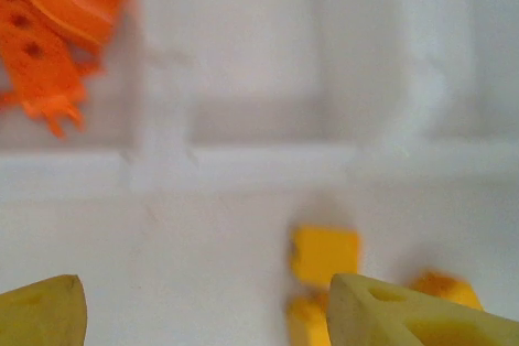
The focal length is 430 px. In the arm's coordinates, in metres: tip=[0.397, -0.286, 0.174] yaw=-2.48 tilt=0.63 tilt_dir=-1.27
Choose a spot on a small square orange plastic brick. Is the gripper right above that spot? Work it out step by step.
Small square orange plastic brick: at (326, 252)
Spot straight below the gripper: (138, 235)
Error right in the picture ≈ 0.102 m
Error up in the picture ≈ -0.011 m
Picture right, in the arm's axes = (cos(yaw), sin(yaw)) = (cos(-2.48), sin(-2.48)) = (-0.789, -0.614)
Picture up, in the arm's axes = (-sin(yaw), cos(yaw)) = (0.614, -0.789)
Move = error right · picture right + error up · picture up = 0.102 · (-0.789, -0.614) + (-0.011) · (0.614, -0.789) = (-0.087, -0.054) m
Goal = tip + move = (0.397, -0.286) + (-0.087, -0.054) = (0.310, -0.340) m
Distance to move = √((-0.087)² + (-0.054)²) = 0.102 m
Lined up (within 0.02 m)? 0.102 ≥ 0.02, so no
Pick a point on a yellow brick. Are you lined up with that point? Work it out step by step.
Yellow brick: at (449, 288)
Spot straight below the gripper: (138, 235)
Error right in the picture ≈ 0.179 m
Error up in the picture ≈ -0.035 m
Picture right, in the arm's axes = (cos(yaw), sin(yaw)) = (cos(-2.48), sin(-2.48)) = (-0.789, -0.614)
Picture up, in the arm's axes = (-sin(yaw), cos(yaw)) = (0.614, -0.789)
Move = error right · picture right + error up · picture up = 0.179 · (-0.789, -0.614) + (-0.035) · (0.614, -0.789) = (-0.163, -0.082) m
Goal = tip + move = (0.397, -0.286) + (-0.163, -0.082) = (0.234, -0.368) m
Distance to move = √((-0.163)² + (-0.082)²) = 0.182 m
Lined up (within 0.02 m)? 0.182 ≥ 0.02, so no
